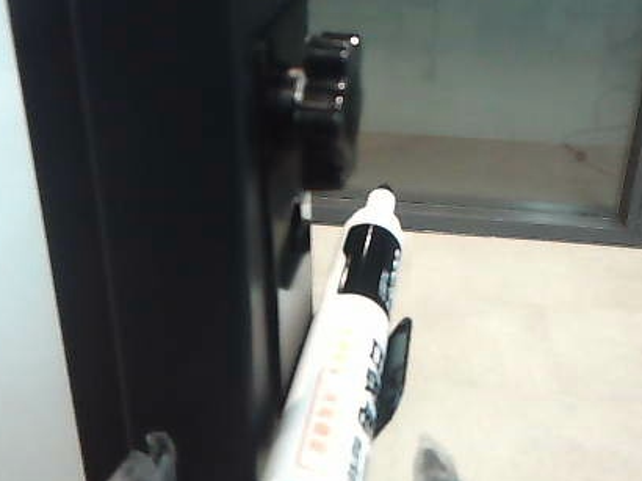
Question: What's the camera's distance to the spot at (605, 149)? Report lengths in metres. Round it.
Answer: 1.63 metres

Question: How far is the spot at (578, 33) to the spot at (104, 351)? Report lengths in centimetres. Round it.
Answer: 156 centimetres

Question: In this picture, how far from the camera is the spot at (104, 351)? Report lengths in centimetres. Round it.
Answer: 12 centimetres

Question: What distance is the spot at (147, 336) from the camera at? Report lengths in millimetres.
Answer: 107 millimetres

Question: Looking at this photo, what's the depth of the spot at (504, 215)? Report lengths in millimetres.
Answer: 1721 millimetres

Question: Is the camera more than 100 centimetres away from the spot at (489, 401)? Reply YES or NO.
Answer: YES

